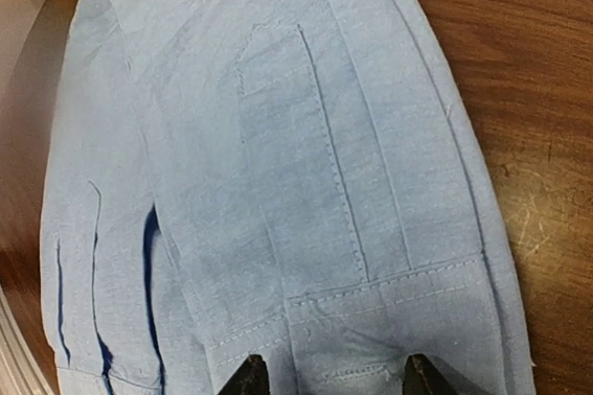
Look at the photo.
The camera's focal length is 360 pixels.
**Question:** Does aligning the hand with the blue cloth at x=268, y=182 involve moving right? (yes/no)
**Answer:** No

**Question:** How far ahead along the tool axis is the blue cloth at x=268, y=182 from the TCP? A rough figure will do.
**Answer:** Looks like 2 in.

